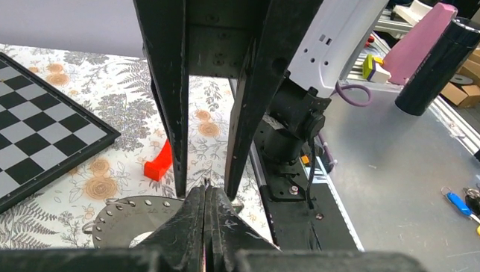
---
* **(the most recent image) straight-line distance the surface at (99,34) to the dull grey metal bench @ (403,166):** 0.681 meters
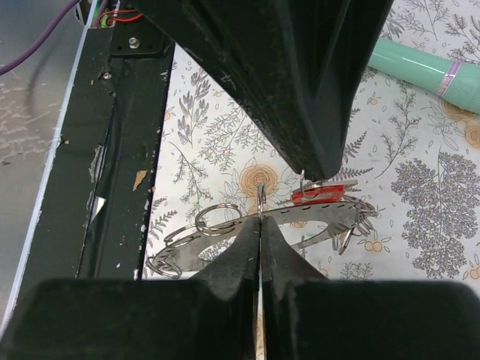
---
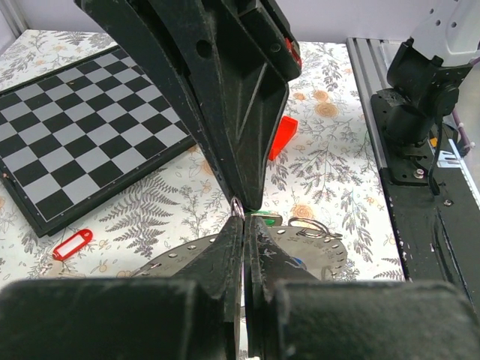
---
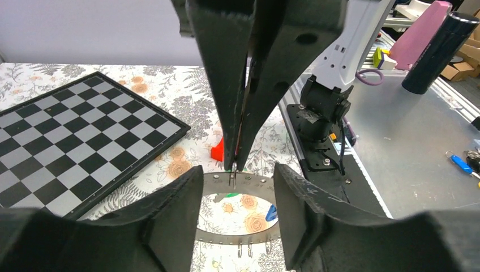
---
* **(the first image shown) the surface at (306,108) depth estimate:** 0.446 meters
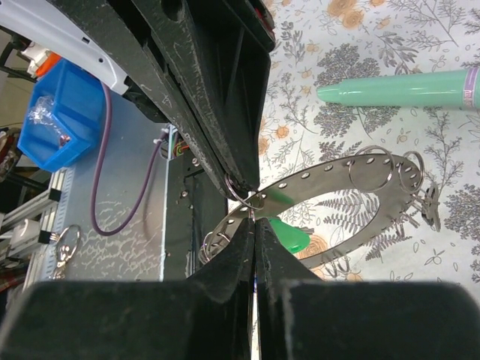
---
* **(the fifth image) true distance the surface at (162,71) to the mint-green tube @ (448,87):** 0.286 meters
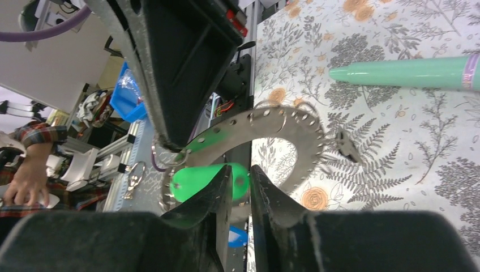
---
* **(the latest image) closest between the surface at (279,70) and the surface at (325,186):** the surface at (325,186)
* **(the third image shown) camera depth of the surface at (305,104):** 0.564 meters
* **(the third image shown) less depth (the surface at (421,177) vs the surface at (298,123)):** the surface at (421,177)
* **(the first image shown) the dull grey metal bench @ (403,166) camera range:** 0.636 meters
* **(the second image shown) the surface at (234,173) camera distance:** 0.352 meters
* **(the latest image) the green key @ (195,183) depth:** 0.149 meters
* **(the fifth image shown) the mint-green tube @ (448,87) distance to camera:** 0.299 meters
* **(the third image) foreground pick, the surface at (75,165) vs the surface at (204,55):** the surface at (204,55)
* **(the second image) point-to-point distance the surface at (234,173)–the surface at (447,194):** 0.219 meters
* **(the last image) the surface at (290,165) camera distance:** 0.389 meters
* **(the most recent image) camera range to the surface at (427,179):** 0.266 meters
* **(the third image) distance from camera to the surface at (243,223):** 0.131 meters
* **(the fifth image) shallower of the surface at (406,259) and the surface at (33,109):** the surface at (406,259)
